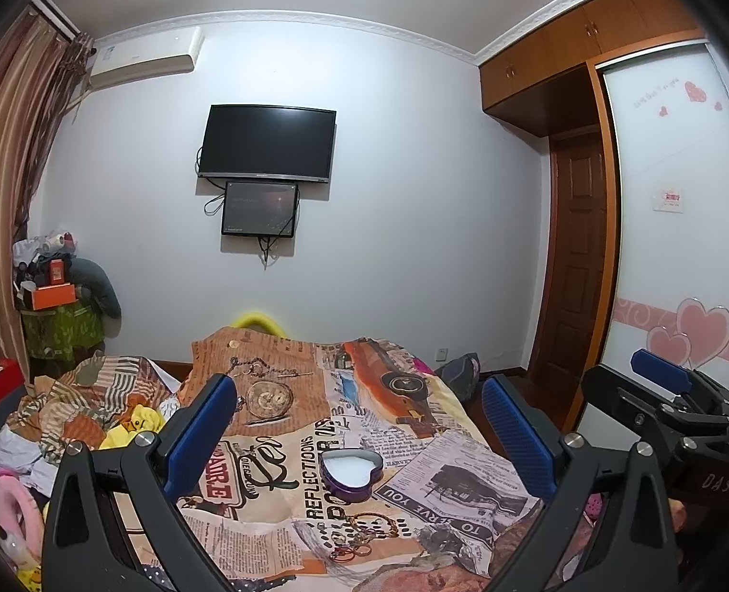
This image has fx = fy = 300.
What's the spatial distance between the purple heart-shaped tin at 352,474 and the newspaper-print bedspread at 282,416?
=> 33.8 cm.
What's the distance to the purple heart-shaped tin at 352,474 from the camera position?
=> 39.5 cm.
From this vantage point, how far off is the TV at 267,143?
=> 136.4 cm.
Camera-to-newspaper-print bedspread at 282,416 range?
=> 67.4 cm.
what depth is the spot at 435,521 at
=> 31.2 cm.
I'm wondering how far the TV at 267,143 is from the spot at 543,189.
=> 206.2 cm.
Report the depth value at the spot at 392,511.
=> 33.6 cm.
